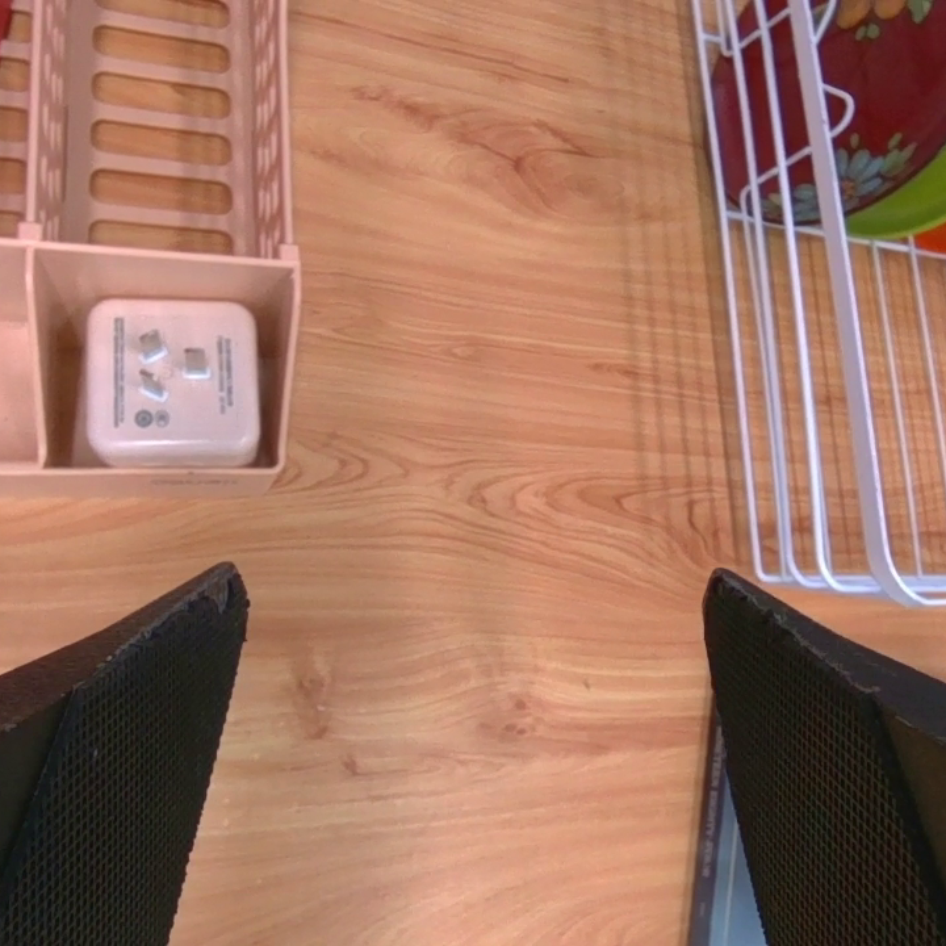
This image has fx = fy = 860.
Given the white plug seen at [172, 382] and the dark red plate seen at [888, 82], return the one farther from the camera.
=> The dark red plate lies farther out.
